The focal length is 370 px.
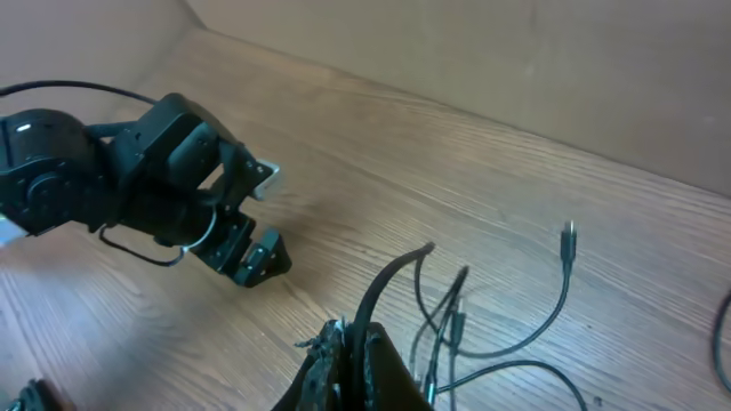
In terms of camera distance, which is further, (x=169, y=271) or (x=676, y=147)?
(x=169, y=271)

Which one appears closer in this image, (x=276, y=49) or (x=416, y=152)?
(x=416, y=152)

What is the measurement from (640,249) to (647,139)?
0.13 m

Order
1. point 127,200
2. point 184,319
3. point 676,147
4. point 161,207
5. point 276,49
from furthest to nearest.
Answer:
point 276,49 → point 184,319 → point 676,147 → point 161,207 → point 127,200

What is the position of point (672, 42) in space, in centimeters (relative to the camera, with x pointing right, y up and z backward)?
(28.5, 14.8, -33.8)

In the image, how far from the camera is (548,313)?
0.44m

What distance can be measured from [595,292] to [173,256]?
652 millimetres

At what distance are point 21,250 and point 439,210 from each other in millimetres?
883

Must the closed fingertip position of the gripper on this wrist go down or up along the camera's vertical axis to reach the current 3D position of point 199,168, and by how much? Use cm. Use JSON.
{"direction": "up", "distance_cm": 6.6}

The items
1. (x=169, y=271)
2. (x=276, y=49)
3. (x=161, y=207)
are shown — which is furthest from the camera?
(x=276, y=49)

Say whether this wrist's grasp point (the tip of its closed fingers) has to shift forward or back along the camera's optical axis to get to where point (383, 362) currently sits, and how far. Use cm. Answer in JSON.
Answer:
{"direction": "back", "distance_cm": 2.6}

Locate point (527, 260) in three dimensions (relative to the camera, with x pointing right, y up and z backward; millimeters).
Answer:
(212, -74, -475)

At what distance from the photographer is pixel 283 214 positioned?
2.039 feet

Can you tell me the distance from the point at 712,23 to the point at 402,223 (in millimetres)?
381

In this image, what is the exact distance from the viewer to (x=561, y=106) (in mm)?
476

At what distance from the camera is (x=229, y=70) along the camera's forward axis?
0.84 meters

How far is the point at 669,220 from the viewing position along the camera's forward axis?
1.464ft

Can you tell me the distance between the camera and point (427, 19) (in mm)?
490

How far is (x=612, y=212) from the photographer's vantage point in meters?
0.47

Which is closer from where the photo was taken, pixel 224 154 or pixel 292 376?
pixel 224 154

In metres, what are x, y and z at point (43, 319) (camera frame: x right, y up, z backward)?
(-0.591, -0.215, -0.682)

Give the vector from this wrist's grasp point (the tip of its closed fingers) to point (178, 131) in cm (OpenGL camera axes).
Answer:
(-15.1, 9.4, -21.0)

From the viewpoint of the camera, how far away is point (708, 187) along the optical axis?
0.44 meters

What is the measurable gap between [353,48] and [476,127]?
0.25 m

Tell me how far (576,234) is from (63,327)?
0.85 m

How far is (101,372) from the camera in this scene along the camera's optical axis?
0.59 meters

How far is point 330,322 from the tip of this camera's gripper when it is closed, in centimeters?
43.1
